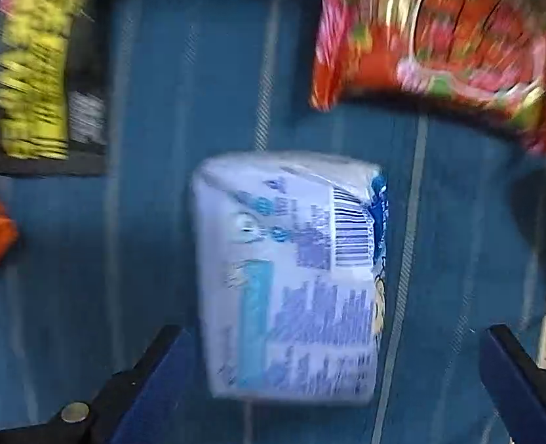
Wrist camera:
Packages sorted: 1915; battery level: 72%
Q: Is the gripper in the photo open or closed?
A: The gripper is open.
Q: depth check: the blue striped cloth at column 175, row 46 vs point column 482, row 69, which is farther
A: The blue striped cloth at column 175, row 46 lies farther out.
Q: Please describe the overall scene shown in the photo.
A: A pale package with a barcode and blue printing lies on a blue striped cloth. A shiny red package is partly visible at the upper right, and a black and yellow item is partly visible at the upper left. Dark parts of the gripper appear along the lower edge.
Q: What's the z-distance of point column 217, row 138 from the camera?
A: 0.185 metres.
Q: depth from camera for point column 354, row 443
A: About 0.207 metres.
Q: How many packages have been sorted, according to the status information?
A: According to the status information, 1915 packages have been sorted.
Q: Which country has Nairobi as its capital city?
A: Nairobi is the capital city of Kenya.
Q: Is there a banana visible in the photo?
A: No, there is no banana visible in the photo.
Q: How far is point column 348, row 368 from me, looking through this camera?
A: 0.157 metres, roughly.
